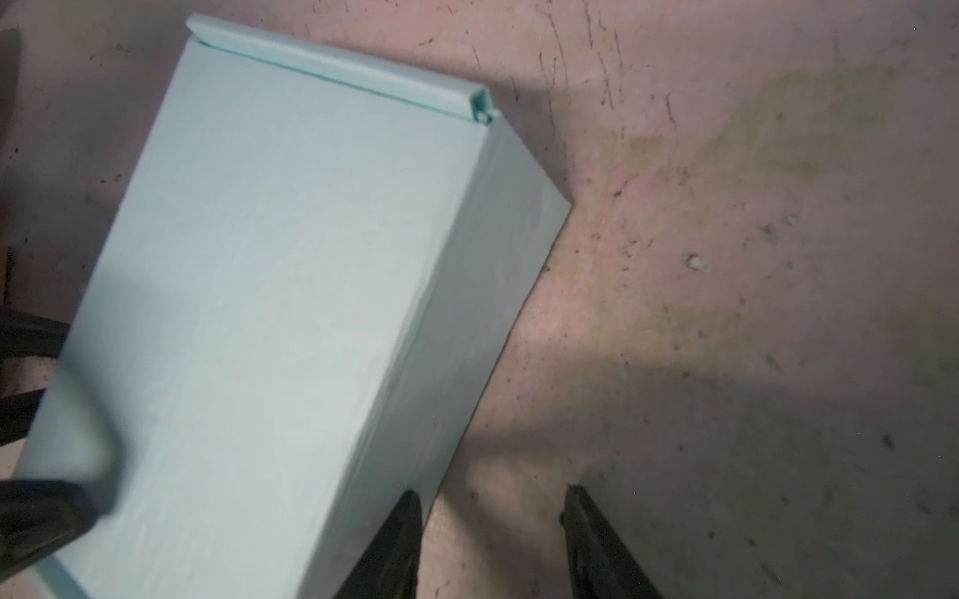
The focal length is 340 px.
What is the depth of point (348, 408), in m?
0.077
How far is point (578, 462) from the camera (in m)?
0.099
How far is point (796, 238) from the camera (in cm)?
9.1
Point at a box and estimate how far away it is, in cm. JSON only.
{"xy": [270, 290], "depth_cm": 8.7}
